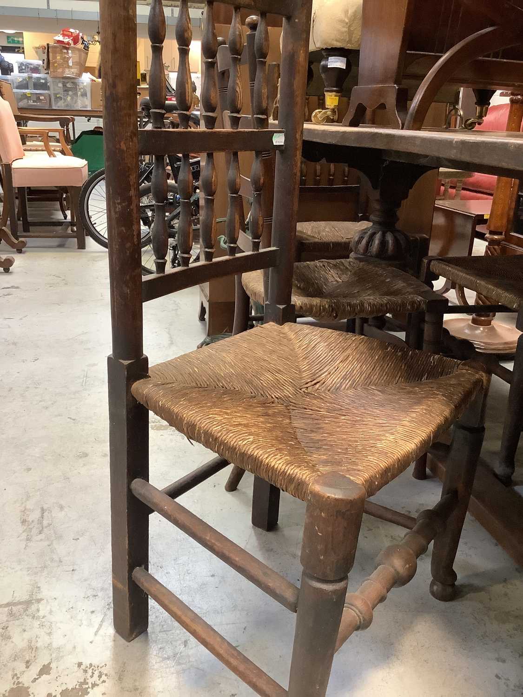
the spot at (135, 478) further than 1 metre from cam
Yes
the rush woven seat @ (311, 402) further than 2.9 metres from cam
No
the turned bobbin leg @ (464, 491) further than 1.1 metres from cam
Yes
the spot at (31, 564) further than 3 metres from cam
No
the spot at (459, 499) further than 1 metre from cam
Yes
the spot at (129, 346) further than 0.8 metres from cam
Yes
